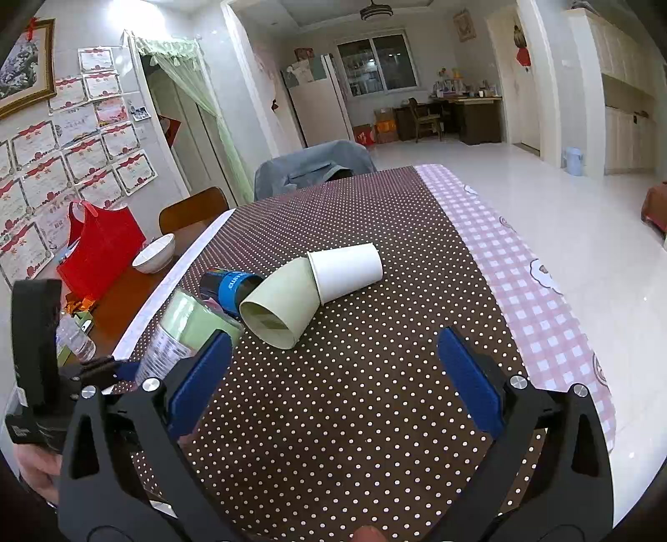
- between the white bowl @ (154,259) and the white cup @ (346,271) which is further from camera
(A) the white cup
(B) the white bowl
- (B)
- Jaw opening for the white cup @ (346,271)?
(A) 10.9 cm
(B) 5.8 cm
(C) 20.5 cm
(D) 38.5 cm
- (B)
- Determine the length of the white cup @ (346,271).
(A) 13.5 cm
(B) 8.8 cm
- (B)
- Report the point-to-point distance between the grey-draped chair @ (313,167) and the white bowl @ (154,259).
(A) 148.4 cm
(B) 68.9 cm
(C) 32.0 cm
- (B)
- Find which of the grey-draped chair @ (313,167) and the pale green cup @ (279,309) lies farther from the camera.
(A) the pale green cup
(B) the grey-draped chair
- (B)
